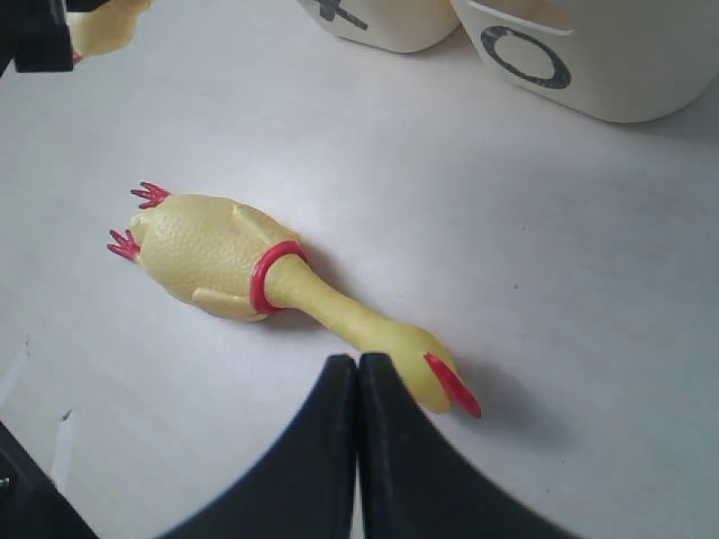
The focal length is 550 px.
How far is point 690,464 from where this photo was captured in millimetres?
274

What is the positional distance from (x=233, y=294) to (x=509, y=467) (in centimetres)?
20.2

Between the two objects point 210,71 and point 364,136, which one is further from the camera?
point 210,71

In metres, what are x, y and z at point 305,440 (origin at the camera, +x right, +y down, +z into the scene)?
(-0.008, 0.029, 0.082)

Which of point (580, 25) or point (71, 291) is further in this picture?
point (71, 291)

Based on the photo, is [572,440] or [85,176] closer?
[572,440]

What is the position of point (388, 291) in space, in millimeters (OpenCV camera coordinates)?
(21, 31, 381)

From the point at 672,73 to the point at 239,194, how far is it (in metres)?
0.330

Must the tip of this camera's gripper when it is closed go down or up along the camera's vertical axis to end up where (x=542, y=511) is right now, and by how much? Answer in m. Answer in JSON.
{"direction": "down", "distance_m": 0.108}

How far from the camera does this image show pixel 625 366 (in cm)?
30.1

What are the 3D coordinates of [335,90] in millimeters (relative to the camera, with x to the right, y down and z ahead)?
(-19, -132, 470)

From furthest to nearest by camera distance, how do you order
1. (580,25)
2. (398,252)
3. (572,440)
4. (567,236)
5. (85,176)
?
(85,176)
(398,252)
(567,236)
(572,440)
(580,25)

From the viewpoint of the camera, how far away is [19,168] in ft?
2.192

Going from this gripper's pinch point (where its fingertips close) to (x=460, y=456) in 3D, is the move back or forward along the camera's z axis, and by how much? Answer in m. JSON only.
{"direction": "back", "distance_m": 0.042}

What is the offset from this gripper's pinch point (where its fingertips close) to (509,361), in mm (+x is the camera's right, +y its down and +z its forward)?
(90, 36, 208)

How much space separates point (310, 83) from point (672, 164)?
292mm

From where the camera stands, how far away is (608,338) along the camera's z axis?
12.18 inches

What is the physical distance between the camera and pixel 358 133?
0.442 metres

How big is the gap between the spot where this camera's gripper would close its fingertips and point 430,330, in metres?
0.242

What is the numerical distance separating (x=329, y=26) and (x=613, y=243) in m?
0.283

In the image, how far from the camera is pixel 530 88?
1.194 ft

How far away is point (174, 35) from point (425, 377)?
49.9 centimetres

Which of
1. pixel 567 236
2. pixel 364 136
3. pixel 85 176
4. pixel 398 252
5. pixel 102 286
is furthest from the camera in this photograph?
pixel 85 176

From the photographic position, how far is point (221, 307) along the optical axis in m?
0.384

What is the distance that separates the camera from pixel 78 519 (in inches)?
17.25

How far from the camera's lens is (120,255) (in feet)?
1.716

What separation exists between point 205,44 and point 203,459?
409mm
